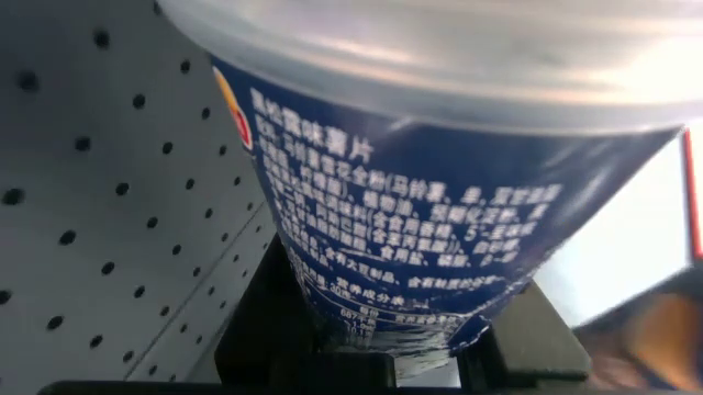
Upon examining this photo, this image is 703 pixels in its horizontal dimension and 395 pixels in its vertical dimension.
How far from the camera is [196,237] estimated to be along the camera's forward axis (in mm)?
192

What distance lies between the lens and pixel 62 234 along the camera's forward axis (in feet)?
0.407

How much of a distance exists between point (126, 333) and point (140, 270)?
0.109ft

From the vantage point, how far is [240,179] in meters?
0.211

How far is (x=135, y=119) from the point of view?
135mm

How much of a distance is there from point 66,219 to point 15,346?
4.7 cm

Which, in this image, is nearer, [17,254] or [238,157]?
[17,254]

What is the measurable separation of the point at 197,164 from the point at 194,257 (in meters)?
0.055

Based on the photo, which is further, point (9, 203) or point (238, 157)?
point (238, 157)

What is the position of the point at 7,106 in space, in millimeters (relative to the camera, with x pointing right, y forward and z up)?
(-95, 98, 26)

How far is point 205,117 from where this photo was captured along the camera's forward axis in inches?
6.65

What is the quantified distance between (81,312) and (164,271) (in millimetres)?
40

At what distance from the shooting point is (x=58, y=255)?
125 millimetres

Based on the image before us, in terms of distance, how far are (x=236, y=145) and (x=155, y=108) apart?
58 millimetres

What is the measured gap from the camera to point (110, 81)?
121 mm

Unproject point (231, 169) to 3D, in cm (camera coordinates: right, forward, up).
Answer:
(-6.8, 20.0, 1.7)

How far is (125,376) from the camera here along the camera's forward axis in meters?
0.181

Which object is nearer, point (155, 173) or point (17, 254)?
point (17, 254)

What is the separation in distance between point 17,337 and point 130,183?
0.064m

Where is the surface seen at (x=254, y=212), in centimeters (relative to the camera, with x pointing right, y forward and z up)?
(-6.5, 23.8, -0.8)

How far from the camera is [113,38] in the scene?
117 millimetres
